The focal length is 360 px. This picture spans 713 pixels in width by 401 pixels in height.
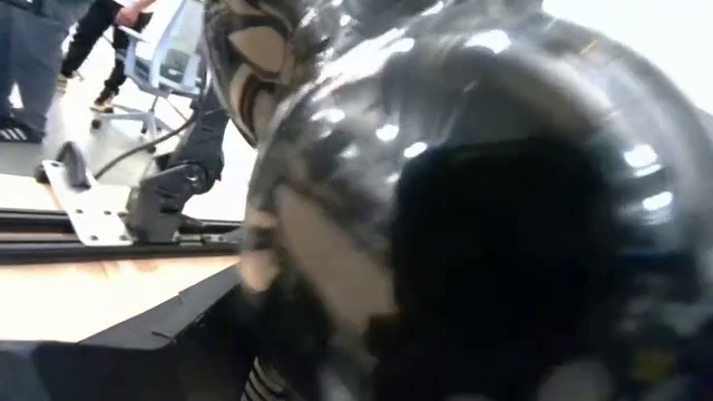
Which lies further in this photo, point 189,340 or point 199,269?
point 199,269

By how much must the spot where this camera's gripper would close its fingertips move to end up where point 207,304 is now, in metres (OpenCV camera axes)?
(-0.039, 0.001, -0.040)

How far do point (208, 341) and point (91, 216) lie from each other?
1.526 ft

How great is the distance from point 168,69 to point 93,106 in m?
0.701

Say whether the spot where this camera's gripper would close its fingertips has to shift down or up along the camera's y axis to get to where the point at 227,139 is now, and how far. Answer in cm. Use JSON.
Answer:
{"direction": "up", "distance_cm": 9.7}

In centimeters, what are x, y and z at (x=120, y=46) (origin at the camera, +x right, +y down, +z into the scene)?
(-166.7, -110.1, 249.9)

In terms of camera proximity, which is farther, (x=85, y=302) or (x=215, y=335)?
(x=85, y=302)

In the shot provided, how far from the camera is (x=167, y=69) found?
8.183ft

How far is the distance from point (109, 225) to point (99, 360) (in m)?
0.473

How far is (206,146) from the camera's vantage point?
0.435m

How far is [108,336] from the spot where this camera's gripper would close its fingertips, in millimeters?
72

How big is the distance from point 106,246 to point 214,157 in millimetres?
156

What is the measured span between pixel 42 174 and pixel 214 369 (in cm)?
55.6

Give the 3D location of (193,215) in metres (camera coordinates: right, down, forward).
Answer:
(-0.257, 0.019, 0.559)

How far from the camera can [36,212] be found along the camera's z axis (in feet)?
1.298

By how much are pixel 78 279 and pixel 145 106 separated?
2956 mm

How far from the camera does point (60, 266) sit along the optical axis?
1.227 feet

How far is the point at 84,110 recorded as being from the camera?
101.87 inches

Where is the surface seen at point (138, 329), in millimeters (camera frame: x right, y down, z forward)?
(-37, 21, 60)

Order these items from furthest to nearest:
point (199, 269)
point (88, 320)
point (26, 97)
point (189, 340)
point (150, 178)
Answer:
point (26, 97), point (199, 269), point (150, 178), point (88, 320), point (189, 340)

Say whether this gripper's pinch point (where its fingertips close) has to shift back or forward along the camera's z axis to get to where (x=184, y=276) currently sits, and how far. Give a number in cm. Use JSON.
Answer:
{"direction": "forward", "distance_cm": 34.9}

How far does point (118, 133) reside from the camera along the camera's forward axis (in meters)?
2.557

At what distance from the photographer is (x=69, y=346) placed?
3.9cm

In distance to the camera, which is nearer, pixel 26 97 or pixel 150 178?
pixel 150 178

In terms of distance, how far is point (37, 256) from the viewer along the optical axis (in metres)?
0.361

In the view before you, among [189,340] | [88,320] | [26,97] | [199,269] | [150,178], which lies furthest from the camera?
[26,97]

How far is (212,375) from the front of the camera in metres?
0.069
